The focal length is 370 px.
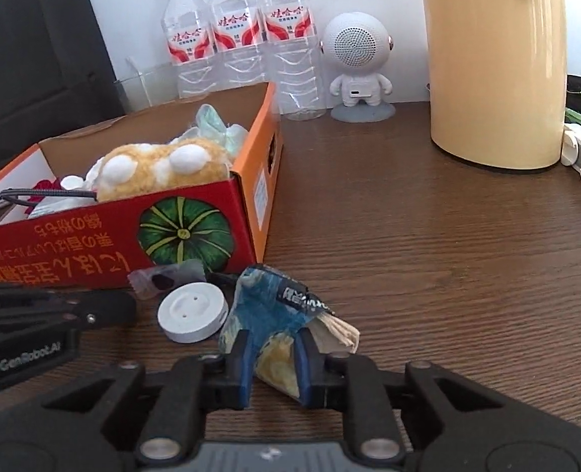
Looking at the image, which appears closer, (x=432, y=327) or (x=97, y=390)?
(x=97, y=390)

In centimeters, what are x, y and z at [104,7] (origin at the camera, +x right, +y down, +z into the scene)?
(-25.9, -33.1, 41.3)

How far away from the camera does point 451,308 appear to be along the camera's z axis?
0.602ft

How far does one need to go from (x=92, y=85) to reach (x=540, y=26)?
506 mm

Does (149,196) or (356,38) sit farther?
(356,38)

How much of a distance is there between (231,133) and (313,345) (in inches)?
8.89

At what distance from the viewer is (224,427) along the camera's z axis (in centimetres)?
14.8

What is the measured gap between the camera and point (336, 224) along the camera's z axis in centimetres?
26.2

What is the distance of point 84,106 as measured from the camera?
0.405 m

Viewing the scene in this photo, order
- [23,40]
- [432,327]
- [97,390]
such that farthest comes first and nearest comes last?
[23,40] > [432,327] > [97,390]

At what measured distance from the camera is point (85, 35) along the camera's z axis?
1.312ft

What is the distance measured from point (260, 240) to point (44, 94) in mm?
376

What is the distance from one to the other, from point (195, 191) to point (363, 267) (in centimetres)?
10.7

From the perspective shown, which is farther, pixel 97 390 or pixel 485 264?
pixel 485 264

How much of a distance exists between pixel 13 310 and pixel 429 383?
155 mm

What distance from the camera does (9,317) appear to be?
0.376ft

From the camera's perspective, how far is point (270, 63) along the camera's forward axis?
0.418 metres

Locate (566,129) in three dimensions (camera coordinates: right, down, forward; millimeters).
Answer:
(266, -104, 277)

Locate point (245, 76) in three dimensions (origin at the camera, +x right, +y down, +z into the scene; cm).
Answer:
(-5.3, -19.4, 42.5)

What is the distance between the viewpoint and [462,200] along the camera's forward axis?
263mm

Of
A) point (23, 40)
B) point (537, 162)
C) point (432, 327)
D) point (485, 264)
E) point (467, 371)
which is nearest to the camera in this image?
point (467, 371)

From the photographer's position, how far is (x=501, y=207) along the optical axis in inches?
9.74

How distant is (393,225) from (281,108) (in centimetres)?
26.6
